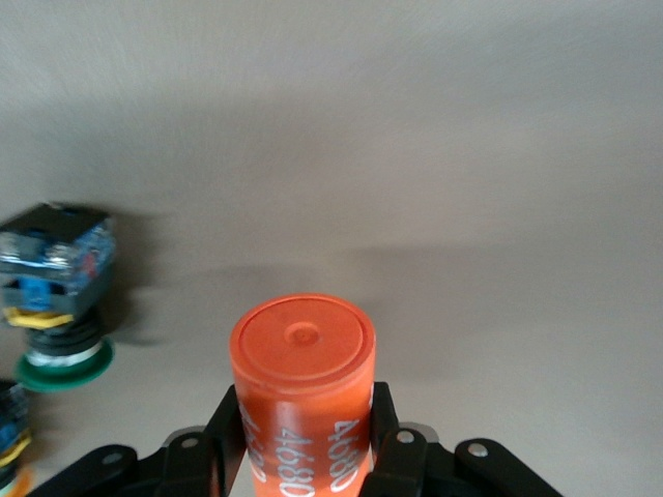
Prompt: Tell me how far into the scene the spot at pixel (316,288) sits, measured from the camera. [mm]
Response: Somewhere near 198 millimetres.

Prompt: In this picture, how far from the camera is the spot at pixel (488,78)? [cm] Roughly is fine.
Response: Close to 16 centimetres.

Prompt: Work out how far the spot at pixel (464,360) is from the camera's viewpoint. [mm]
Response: It's roughly 220 millimetres from the lens.

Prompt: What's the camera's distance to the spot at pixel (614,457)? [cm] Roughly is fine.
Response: The camera is 26 centimetres from the spot at pixel (614,457).

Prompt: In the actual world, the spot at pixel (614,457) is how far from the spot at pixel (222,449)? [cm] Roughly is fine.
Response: It's about 26 centimetres.

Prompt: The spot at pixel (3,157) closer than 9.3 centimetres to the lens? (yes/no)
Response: No

